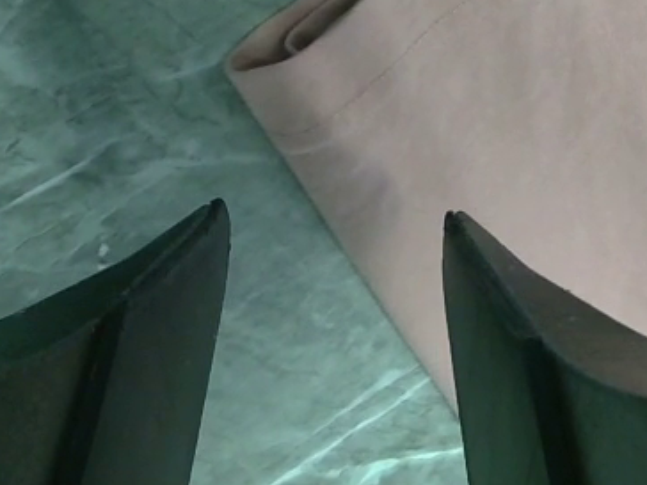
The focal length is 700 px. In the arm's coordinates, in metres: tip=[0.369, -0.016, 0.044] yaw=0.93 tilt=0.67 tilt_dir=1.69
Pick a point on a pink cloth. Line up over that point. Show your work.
Pink cloth: pixel (646, 52)
Where the gripper would land: (273, 162)
Error right in the picture ≈ 0.125 m
Error up in the picture ≈ 0.012 m
Picture right, in the arm's axes = (cos(yaw), sin(yaw)) = (cos(0.93), sin(0.93)) = (0.598, 0.802)
Picture up, in the arm's axes = (-sin(yaw), cos(yaw)) = (-0.802, 0.598)
Move = error right * picture right + error up * picture up = 0.125 * (0.598, 0.802) + 0.012 * (-0.802, 0.598) = (0.065, 0.107) m
New position = tip + move = (0.369, -0.016) + (0.065, 0.107) = (0.434, 0.091) m
Distance to move = sqrt(0.065^2 + 0.107^2) = 0.125 m
Lined up already (within 0.02 m)? 0.125 >= 0.02, so no
